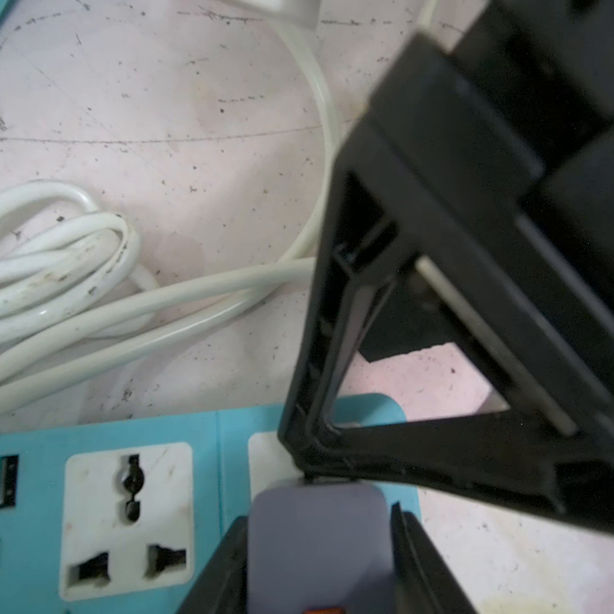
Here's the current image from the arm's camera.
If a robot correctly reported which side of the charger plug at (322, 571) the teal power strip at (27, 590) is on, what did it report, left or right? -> left
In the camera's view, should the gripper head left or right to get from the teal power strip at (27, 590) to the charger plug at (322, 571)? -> right
